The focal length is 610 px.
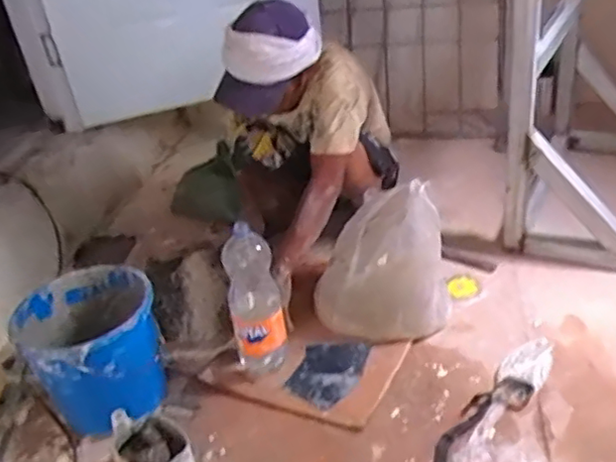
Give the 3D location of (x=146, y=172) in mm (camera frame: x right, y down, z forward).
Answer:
(-612, -224, 2357)

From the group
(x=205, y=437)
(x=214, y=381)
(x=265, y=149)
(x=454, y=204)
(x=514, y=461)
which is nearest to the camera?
(x=514, y=461)

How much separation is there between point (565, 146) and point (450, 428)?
1.286 metres

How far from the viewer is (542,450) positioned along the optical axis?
3.525 feet

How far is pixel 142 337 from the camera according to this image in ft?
3.820

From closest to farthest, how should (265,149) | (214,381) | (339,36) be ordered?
(214,381)
(265,149)
(339,36)

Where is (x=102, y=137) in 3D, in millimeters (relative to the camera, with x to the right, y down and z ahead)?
(-690, -316, 2102)

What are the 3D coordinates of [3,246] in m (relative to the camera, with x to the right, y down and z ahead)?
(-0.774, 0.039, 1.606)

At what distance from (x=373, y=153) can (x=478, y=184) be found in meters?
0.588

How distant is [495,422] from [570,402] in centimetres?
16.3

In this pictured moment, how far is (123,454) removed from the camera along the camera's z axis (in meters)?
1.057

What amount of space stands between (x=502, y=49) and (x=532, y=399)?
143.1 cm

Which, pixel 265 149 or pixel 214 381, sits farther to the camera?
pixel 265 149

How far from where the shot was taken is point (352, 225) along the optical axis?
143.4 cm

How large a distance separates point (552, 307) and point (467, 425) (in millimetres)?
419

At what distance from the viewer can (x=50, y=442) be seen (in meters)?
1.287

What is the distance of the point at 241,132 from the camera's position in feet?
5.157

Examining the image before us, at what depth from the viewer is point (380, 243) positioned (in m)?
1.333

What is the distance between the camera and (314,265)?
64.17 inches

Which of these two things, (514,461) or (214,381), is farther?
(214,381)

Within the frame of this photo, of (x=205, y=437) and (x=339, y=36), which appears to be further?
(x=339, y=36)

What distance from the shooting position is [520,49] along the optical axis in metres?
1.324

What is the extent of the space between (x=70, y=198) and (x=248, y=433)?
1.052 meters
